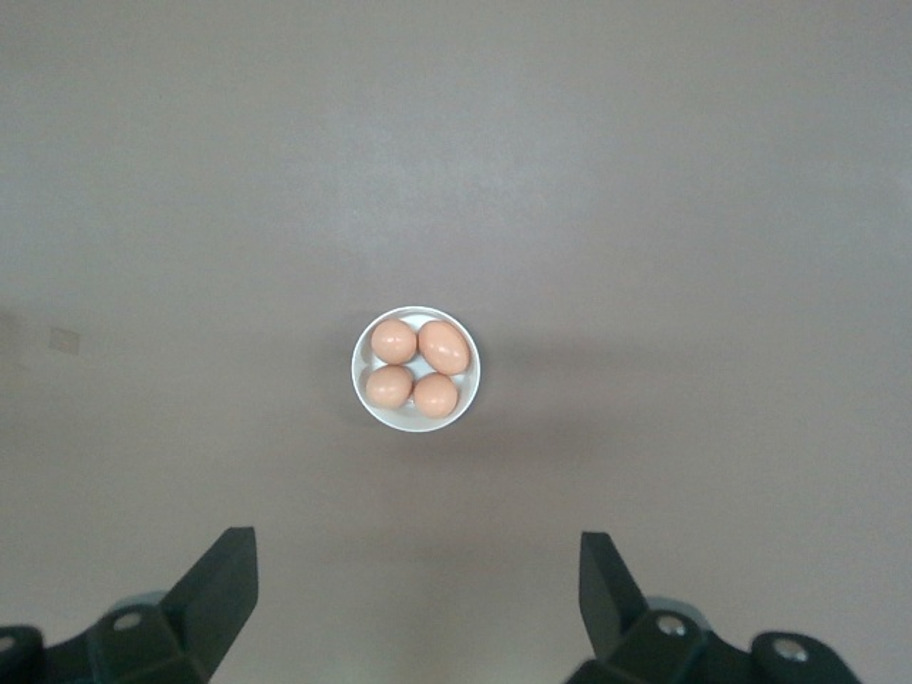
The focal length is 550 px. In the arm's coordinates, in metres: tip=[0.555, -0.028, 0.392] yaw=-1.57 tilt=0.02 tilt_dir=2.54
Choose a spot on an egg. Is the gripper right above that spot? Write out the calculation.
Egg: at (442, 342)
Spot straight below the gripper: (448, 358)
Gap right in the image ≈ -0.006 m
Gap up in the image ≈ 0.015 m
Image right, in the arm's axes = (cos(yaw), sin(yaw)) = (cos(-1.57), sin(-1.57)) = (0.001, -1.000)
Image up, in the arm's axes = (-sin(yaw), cos(yaw)) = (1.000, 0.001)
Move = gap right · image right + gap up · image up = -0.006 · (0.001, -1.000) + 0.015 · (1.000, 0.001) = (0.015, 0.006) m
New position = tip + move = (0.555, -0.028) + (0.015, 0.006) = (0.570, -0.022) m
Distance to move = √(0.015² + 0.006²) = 0.016 m
Lined up (within 0.02 m)? 0.016 < 0.02, so yes
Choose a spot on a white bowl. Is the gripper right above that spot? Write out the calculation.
White bowl: at (406, 419)
Spot straight below the gripper: (448, 358)
Gap right in the image ≈ -0.041 m
Gap up in the image ≈ -0.060 m
Image right, in the arm's axes = (cos(yaw), sin(yaw)) = (cos(-1.57), sin(-1.57)) = (0.001, -1.000)
Image up, in the arm's axes = (-sin(yaw), cos(yaw)) = (1.000, 0.001)
Move = gap right · image right + gap up · image up = -0.041 · (0.001, -1.000) + (-0.060) · (1.000, 0.001) = (-0.060, 0.041) m
New position = tip + move = (0.555, -0.028) + (-0.060, 0.041) = (0.495, 0.013) m
Distance to move = √((-0.060)² + 0.041²) = 0.073 m
Lined up (within 0.02 m)? 0.073 ≥ 0.02, so no
